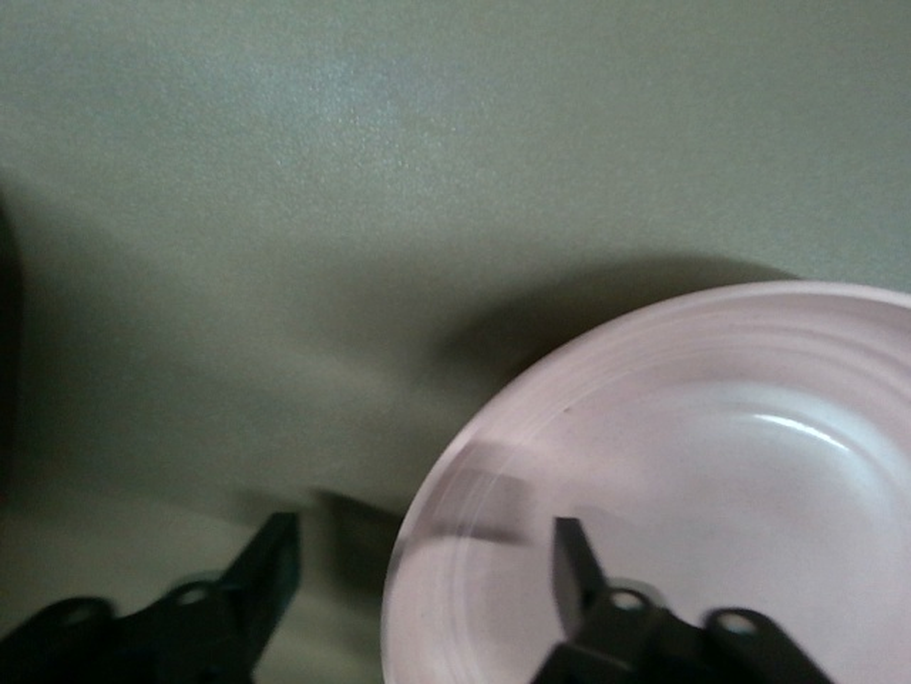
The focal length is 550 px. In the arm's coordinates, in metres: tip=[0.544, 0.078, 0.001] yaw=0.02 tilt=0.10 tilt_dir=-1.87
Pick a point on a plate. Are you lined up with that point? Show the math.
Plate: at (722, 431)
Spot straight below the gripper: (425, 557)
Gap right in the picture ≈ 0.086 m
Gap up in the picture ≈ 0.037 m
Picture right, in the arm's axes = (cos(yaw), sin(yaw)) = (cos(0.02), sin(0.02)) = (1.000, 0.020)
Picture up, in the arm's axes = (-sin(yaw), cos(yaw)) = (-0.020, 1.000)
Move = gap right × picture right + gap up × picture up = 0.086 × (1.000, 0.020) + 0.037 × (-0.020, 1.000) = (0.085, 0.039) m
New position = tip + move = (0.544, 0.078) + (0.085, 0.039) = (0.629, 0.117) m
Length of the move = √(0.085² + 0.039²) = 0.094 m
Lined up (within 0.02 m)? 0.094 ≥ 0.02, so no
